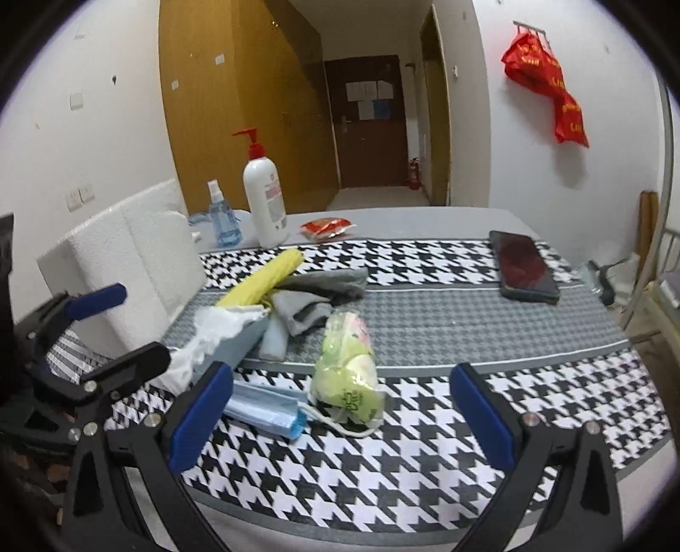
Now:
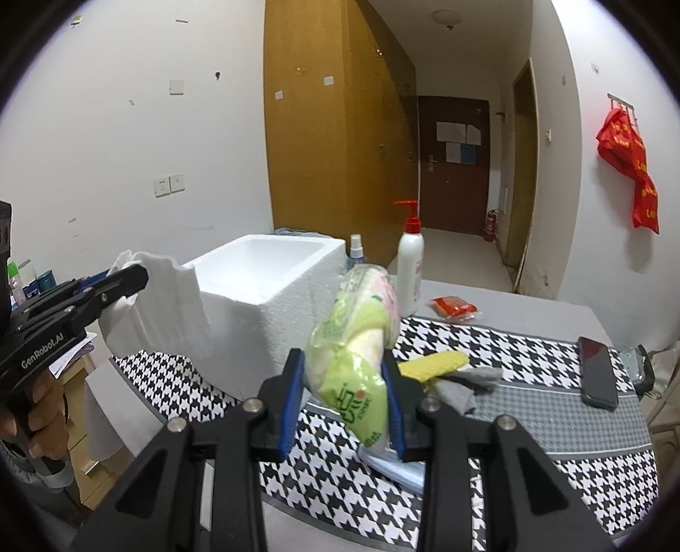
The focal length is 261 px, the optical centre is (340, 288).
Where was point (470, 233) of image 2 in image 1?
[395, 185]
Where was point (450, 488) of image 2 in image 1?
on the gripper
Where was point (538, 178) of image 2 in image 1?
[450, 115]
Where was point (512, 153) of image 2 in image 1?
[425, 99]
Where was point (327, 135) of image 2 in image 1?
[223, 111]
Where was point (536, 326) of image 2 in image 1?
[433, 230]
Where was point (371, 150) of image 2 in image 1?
[272, 119]
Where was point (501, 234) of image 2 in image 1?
[425, 179]
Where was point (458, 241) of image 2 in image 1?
[383, 195]
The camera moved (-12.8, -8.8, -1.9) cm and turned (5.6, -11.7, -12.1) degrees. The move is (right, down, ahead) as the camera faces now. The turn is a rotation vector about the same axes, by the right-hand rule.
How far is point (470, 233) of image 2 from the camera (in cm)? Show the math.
Match in image 1: (395, 185)
Lens distortion: too large to triangulate
Depth ≈ 348.1 cm
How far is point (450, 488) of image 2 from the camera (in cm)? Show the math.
Match in image 1: it moves with the camera, so can't triangulate
Depth ≈ 4.4 cm
